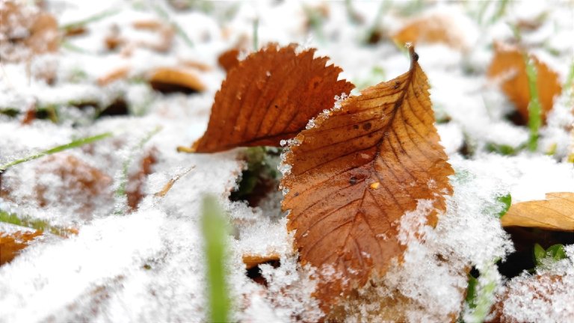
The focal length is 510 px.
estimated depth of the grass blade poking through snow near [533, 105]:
16.1 cm
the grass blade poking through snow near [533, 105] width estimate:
0.4 cm
